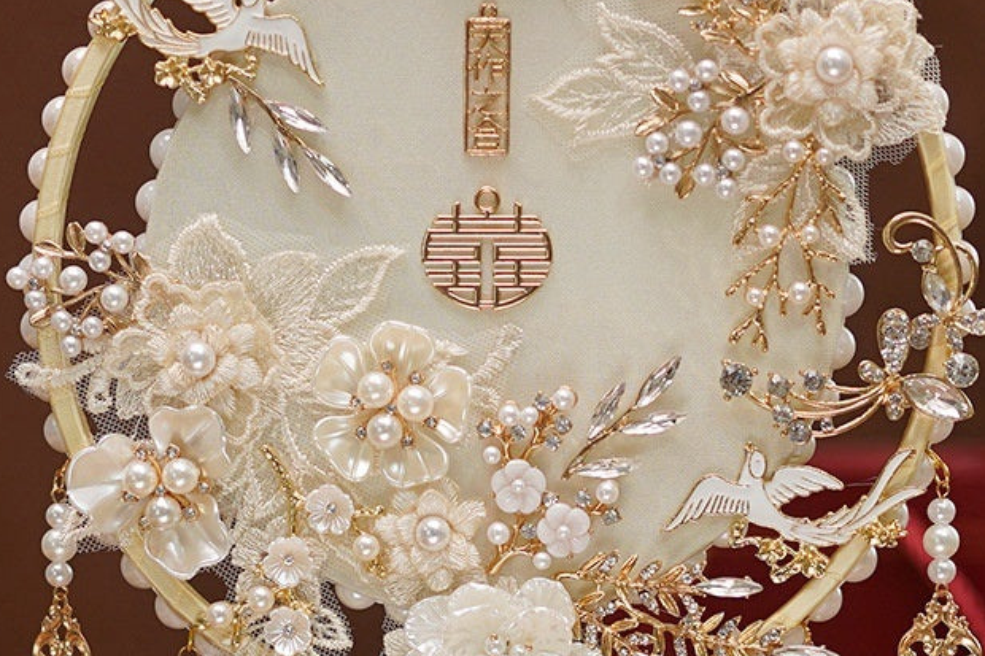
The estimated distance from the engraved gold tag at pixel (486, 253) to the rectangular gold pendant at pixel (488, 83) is 0.04 m.
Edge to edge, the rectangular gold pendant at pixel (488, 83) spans 0.01 m.
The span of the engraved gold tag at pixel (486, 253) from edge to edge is 0.03 m.
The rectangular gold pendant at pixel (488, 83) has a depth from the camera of 0.70 m.
